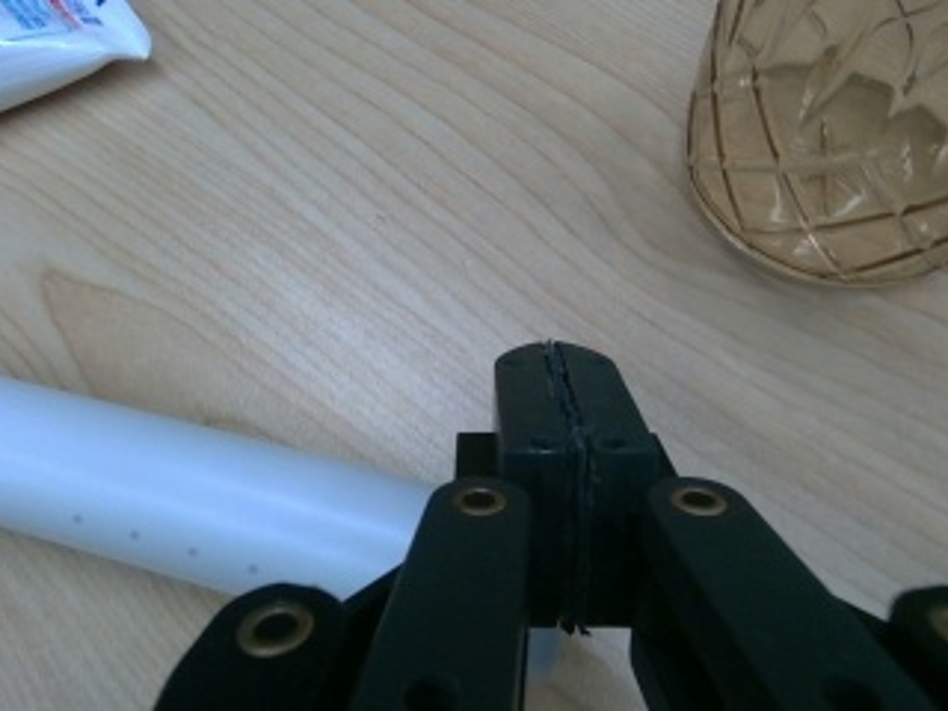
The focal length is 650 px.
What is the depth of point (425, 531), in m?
0.066
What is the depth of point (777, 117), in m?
0.114
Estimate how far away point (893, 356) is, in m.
0.133
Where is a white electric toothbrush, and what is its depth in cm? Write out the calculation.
Location: (217, 511)
Edges: (113, 559), (150, 415)
Size in pixels = sqrt((150 - 113)^2 + (559 - 415)^2) = 149 px
Actual size: about 2.5 cm
Distance from the camera = focal length * actual size / size in pixels = 650 * 2.5 / 149 = 10.9 cm
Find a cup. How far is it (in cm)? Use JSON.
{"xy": [893, 114], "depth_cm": 10.2}
